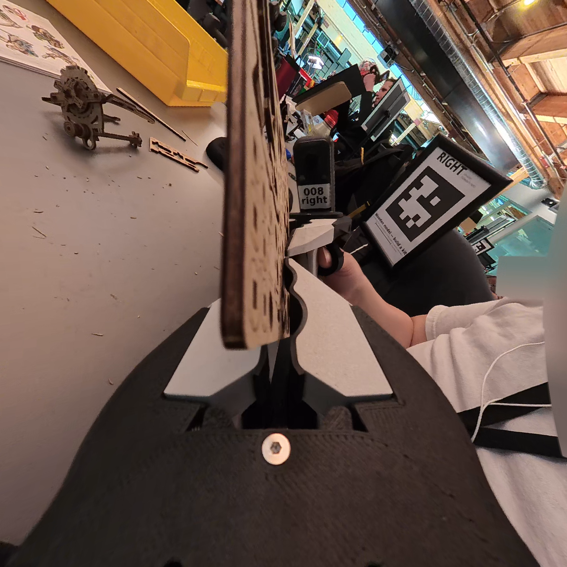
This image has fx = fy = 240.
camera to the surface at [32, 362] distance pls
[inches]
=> 5.1 inches
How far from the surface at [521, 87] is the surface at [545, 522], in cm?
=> 687.7 centimetres
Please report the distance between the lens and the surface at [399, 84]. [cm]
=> 145.4 centimetres
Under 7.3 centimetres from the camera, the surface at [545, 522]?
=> no
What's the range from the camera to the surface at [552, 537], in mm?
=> 154 millimetres
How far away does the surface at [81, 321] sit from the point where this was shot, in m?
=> 0.154 metres
